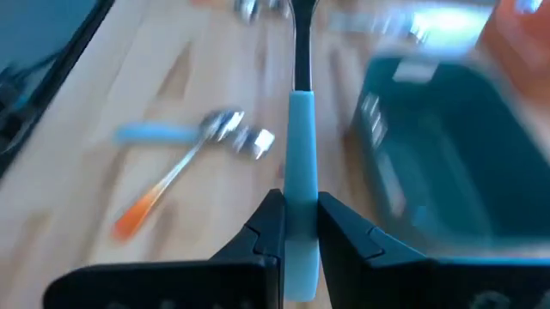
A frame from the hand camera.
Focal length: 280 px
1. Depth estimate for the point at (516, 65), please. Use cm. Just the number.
40.5
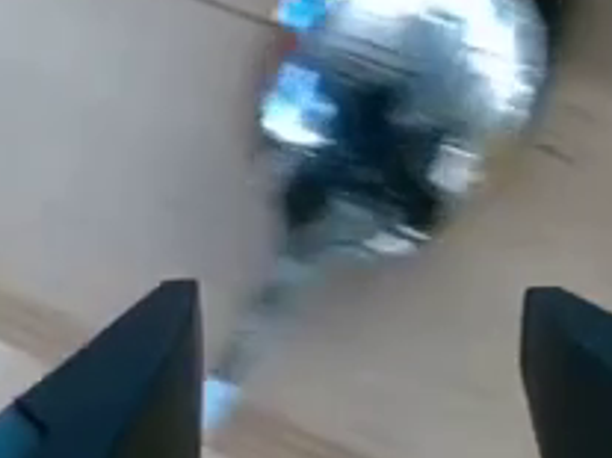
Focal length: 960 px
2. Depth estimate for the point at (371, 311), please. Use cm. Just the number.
13.3
